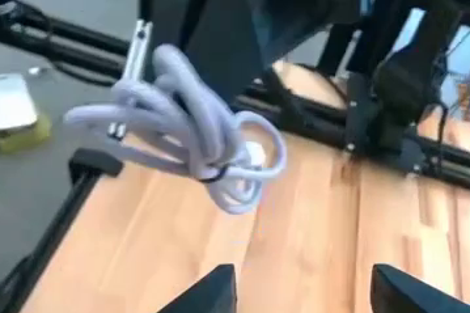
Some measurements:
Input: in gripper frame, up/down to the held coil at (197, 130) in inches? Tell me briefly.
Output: A correction of 1.5 in up.
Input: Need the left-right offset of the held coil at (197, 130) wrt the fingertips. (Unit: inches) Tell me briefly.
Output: Maybe 1.1 in left.
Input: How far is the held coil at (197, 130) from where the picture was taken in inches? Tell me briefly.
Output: 4.0 in.
